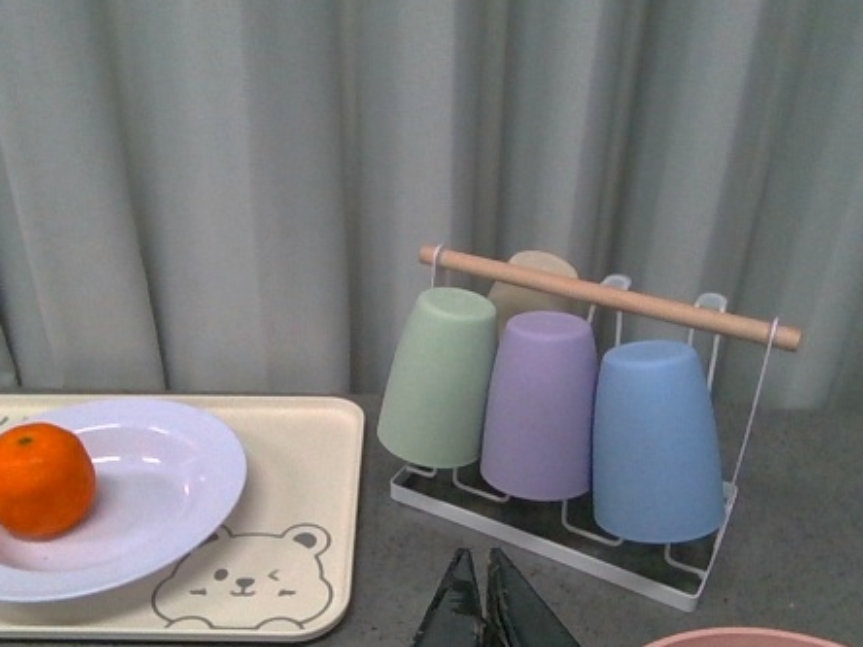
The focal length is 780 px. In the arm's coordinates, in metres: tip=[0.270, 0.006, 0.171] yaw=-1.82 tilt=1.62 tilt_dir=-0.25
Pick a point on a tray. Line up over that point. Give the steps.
Tray: at (298, 589)
Spot straight below the gripper: below the picture
Gap right in the picture ~ -0.077 m
Gap up in the picture ~ 0.314 m
Picture right, in the arm's axes = (cos(yaw), sin(yaw)) = (cos(-1.82), sin(-1.82)) = (-0.247, -0.969)
Picture up, in the arm's axes = (-sin(yaw), cos(yaw)) = (0.969, -0.247)
Move = gap right * picture right + gap up * picture up = -0.077 * (-0.247, -0.969) + 0.314 * (0.969, -0.247) = (0.323, -0.003) m
New position = tip + move = (0.270, 0.006) + (0.323, -0.003) = (0.593, 0.003) m
Distance to move = sqrt(0.323**2 + (-0.003)**2) = 0.323 m
Lined up before the move (within 0.02 m)? 0.323 >= 0.02, so no
